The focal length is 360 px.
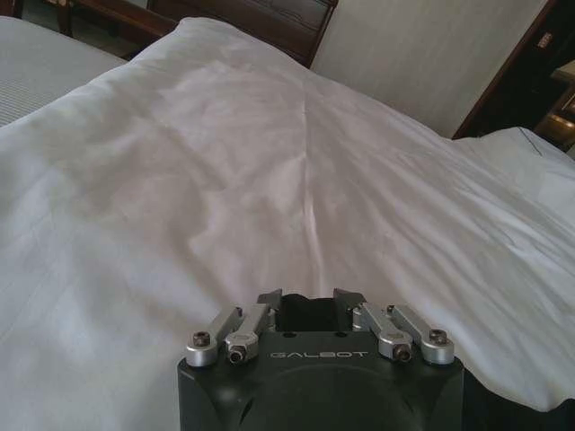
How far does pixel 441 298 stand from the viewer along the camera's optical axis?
0.34m

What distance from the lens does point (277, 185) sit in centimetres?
38.8

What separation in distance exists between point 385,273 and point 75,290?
259 mm

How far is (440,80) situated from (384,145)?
9.245 feet

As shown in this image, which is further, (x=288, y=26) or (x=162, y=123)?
(x=288, y=26)

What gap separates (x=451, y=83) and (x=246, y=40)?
8.765ft

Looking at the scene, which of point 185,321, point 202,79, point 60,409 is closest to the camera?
point 60,409

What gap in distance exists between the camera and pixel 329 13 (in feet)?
7.75

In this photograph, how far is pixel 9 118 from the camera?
0.59 m

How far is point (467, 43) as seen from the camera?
2.91m

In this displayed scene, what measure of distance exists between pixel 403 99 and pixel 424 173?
9.119 feet

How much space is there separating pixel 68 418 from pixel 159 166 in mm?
230

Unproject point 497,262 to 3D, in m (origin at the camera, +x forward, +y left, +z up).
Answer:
(0.475, -0.280, -0.057)

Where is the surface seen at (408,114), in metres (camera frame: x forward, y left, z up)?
(3.214, -1.078, 0.964)

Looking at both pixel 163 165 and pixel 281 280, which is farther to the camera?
pixel 163 165

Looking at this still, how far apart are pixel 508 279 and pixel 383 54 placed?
9.670ft

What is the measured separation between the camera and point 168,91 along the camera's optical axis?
52.3 cm

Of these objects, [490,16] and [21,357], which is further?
[490,16]

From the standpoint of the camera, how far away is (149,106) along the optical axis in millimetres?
456

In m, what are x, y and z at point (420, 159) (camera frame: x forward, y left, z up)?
(0.750, -0.278, 0.130)

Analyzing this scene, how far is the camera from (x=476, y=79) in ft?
10.06

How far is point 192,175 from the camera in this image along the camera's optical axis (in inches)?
13.68

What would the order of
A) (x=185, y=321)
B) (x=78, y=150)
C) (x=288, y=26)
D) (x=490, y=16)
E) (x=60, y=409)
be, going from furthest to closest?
1. (x=490, y=16)
2. (x=288, y=26)
3. (x=78, y=150)
4. (x=185, y=321)
5. (x=60, y=409)
